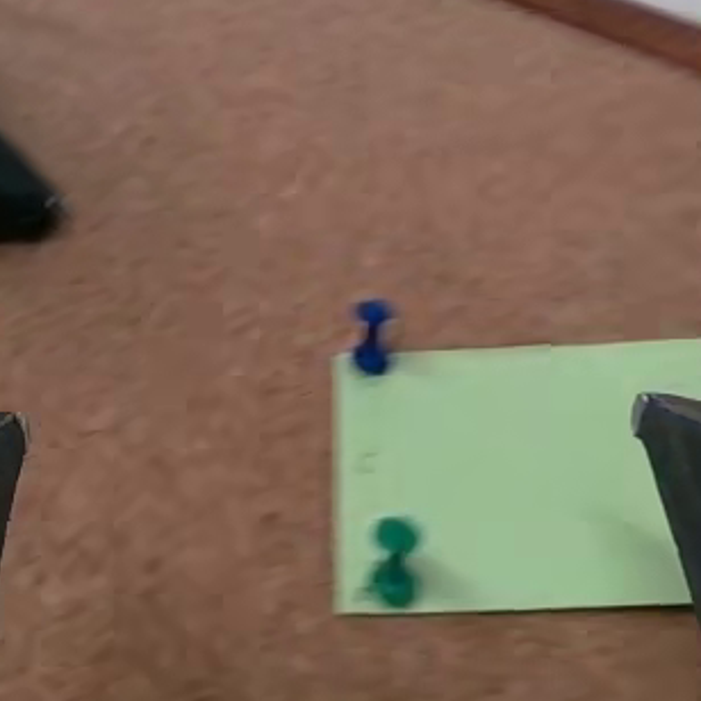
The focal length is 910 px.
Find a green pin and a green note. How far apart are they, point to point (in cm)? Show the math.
Green pin: at (392, 583), depth ≈ 13.5 cm
Green note: at (504, 451), depth ≈ 14.9 cm
Gap across the image ≈ 2.7 cm
Depth gap = 14.9 - 13.5 = 1.4 cm
Distance = √(gap across the image² + depth gap²) = √(2.7² + 1.4²) = 3.0 cm
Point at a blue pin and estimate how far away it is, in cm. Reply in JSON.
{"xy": [374, 360], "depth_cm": 16.2}
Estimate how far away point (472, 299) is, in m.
0.173
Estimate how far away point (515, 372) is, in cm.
16.0
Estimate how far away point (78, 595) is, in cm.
14.0
